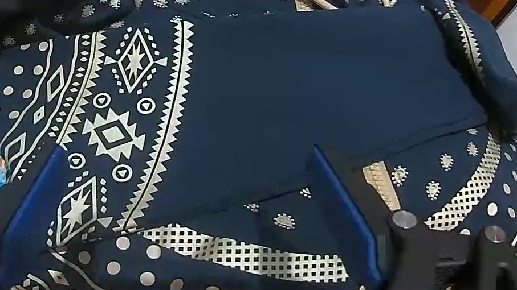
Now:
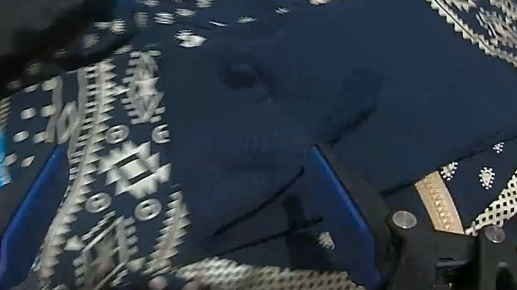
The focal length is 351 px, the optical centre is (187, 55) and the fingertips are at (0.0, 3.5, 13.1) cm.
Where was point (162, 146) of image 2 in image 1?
[143, 117]
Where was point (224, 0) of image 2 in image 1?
out of view
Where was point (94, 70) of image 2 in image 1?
[88, 38]
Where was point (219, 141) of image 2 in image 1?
[198, 120]
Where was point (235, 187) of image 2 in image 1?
[212, 165]
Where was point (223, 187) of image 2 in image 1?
[201, 163]
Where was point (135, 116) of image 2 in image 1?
[122, 86]
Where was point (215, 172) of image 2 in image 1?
[190, 147]
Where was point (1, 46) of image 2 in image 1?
[2, 3]
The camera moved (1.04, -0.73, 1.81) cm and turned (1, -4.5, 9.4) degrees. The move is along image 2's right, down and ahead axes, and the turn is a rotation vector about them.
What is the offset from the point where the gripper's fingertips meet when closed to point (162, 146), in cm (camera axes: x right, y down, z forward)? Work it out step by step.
Same point in image 1: (143, 117)
Lens distortion: small
Corrected for the turn = (143, 117) rotated by (-1, 4.5, -9.4) degrees = (182, 127)
Shift in x = 182 - 162 = 20 px
Pixels from centre = 182 - 187 = -5 px
Depth = (focal length · move right - pixels from centre · move ahead) / shift = (351 · 1.04 - (-5) · 1.81) / 20 = (365.04 - (-9.05)) / 20 = 374.09 / 20 = 18.7 cm
Right of the camera ≈ -1.3 cm
Down from the camera ≈ 5.0 cm
Offset = (right, down, depth) - fingertips = (-1.3, 5.0, 18.7) - (0.0, 3.5, 13.1) = (-1.3, 1.5, 5.6) cm
Between the fingers? no
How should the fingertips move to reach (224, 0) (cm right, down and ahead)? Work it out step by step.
Same point in image 1: out of view, so can't triangulate
Depth by eye ≈ 25.4 cm
Right of the camera = (x - centre x) · depth / focal length = (224 - 187) · 25.4 / 351 = 2.7 cm
Down from the camera = (y - centre y) · depth / focal length = (0 - 55) · 25.4 / 351 = -4.0 cm
Offset = (right, down, depth) - fingertips = (2.7, -4.0, 25.4) - (0.0, 3.5, 13.1) = (2.7, -7.5, 12.3) cm
Between the fingers? no
